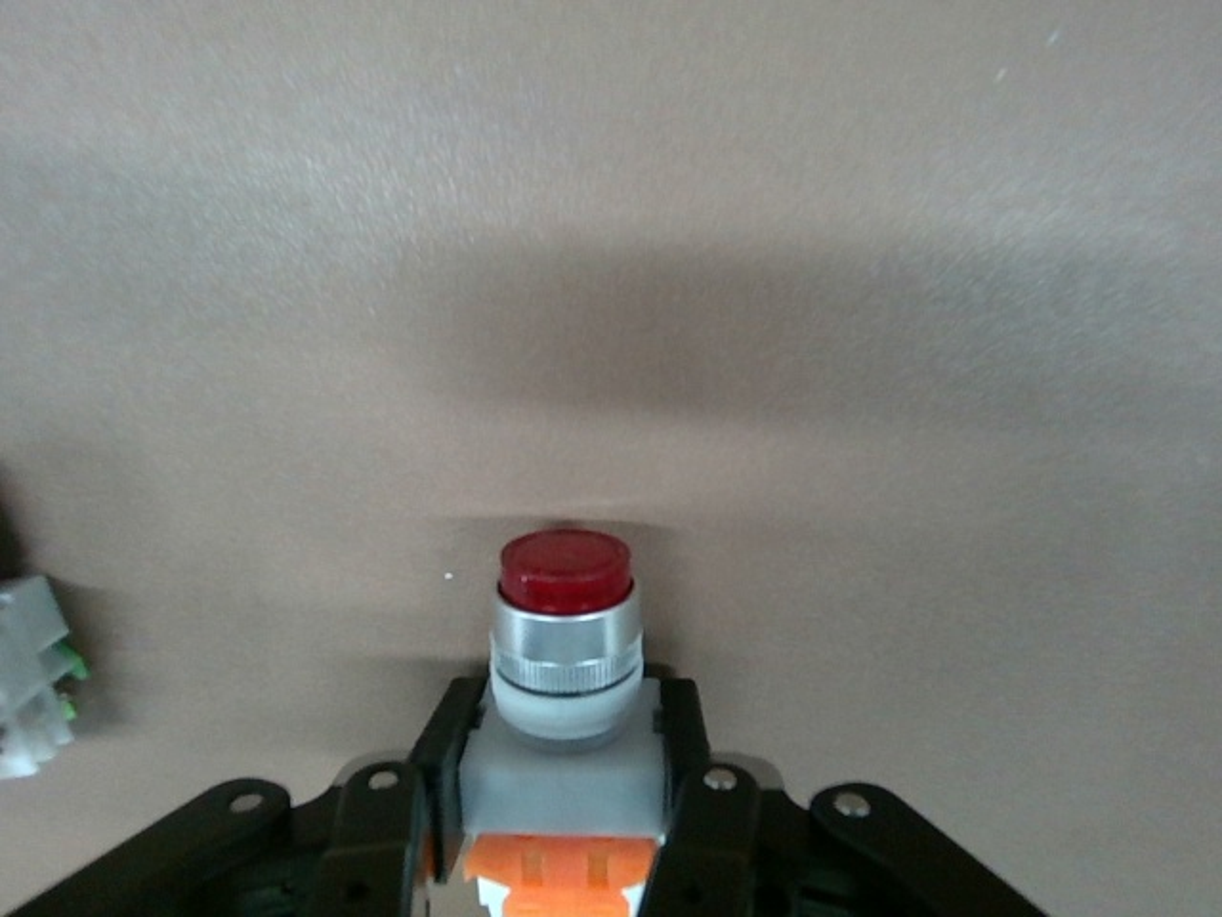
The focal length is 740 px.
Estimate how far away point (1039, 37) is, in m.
0.13
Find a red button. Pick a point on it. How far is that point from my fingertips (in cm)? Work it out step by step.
Where the fingertips would meet: at (570, 746), depth: about 16.4 cm
Red button: at (558, 572), depth: about 12.5 cm
Forward = object depth - fingertip depth = 12.5 - 16.4 = -3.9 cm
Right of the fingertips: about 0.1 cm
Down from the fingertips: about -4.5 cm
Straight-line distance = sqrt(forward^2 + right^2 + down^2) = sqrt((-3.9)^2 + 0.1^2 + (-4.5)^2) = 6.0 cm
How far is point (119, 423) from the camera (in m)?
0.14
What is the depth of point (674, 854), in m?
0.09
